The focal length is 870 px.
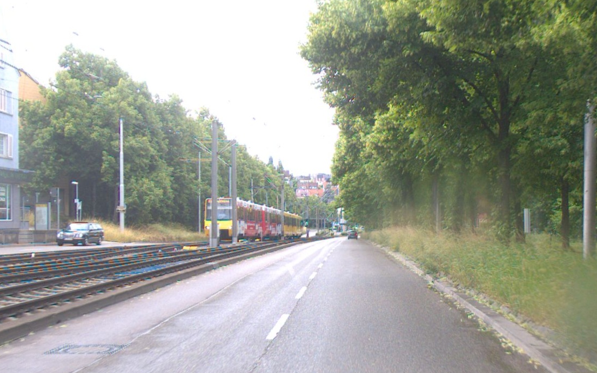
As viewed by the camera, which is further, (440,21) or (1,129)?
(1,129)

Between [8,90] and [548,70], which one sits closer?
[548,70]

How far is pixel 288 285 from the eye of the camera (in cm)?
2039

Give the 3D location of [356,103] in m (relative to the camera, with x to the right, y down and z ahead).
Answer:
(1.59, -2.15, 23.79)

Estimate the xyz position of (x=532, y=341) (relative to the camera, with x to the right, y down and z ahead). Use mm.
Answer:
(2858, 1804, 10428)

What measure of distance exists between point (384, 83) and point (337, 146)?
130 ft

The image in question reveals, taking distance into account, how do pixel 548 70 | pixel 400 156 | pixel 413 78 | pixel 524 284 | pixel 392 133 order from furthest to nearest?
pixel 400 156 > pixel 392 133 > pixel 413 78 > pixel 548 70 > pixel 524 284

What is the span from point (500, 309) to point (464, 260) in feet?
15.3

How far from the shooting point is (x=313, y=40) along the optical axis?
20.1m

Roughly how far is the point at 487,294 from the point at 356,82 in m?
7.91

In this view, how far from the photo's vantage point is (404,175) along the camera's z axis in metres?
51.5

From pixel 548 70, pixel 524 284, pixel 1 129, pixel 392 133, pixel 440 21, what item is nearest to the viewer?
pixel 524 284

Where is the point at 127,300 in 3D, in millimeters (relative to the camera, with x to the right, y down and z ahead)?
(-3124, 1990, 16246)

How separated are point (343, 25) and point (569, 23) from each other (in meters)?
6.05

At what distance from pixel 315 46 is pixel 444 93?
3.29 metres

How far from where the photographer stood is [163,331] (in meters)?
12.1

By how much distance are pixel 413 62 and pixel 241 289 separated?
791 centimetres

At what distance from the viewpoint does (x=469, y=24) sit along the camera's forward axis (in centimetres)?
1476

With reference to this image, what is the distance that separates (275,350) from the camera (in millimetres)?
10468

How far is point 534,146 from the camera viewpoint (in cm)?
3041

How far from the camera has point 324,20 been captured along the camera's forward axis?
67.0ft

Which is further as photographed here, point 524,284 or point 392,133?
point 392,133

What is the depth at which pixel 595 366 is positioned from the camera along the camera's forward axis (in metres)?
8.41
